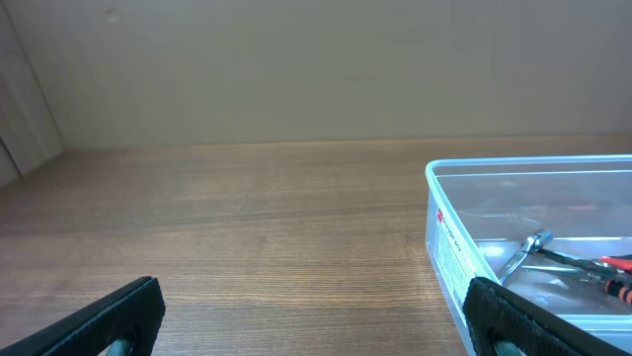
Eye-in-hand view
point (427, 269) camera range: 0.33 meters
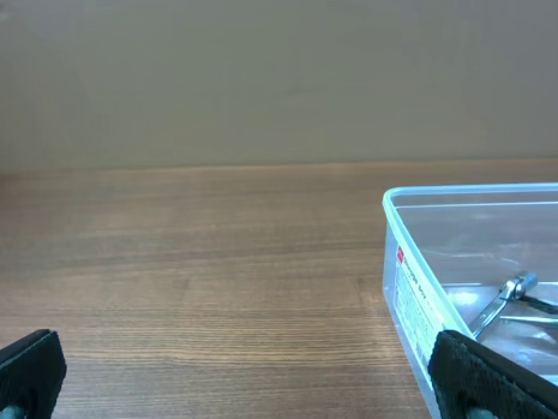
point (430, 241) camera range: 0.35 meters
